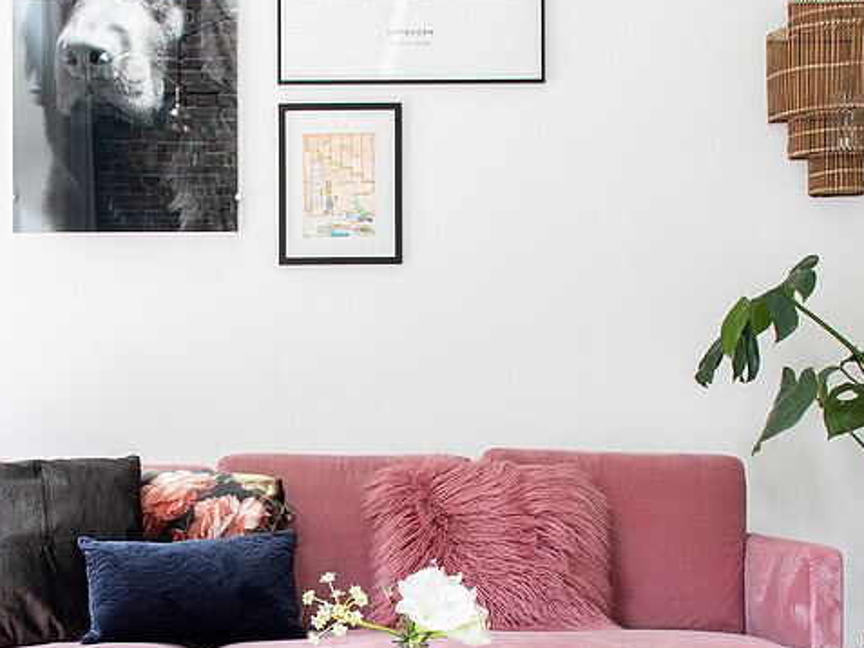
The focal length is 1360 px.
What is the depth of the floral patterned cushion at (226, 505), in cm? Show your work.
Opposite edges: (141, 521), (292, 510)
True span ≈ 37.3 cm
Span in the image = √((292 − 141)² + (521 − 510)²) = 151 px
Depth = focal length × true span ÷ span in the image = 1360 × 37.3 ÷ 151 = 335.9 cm
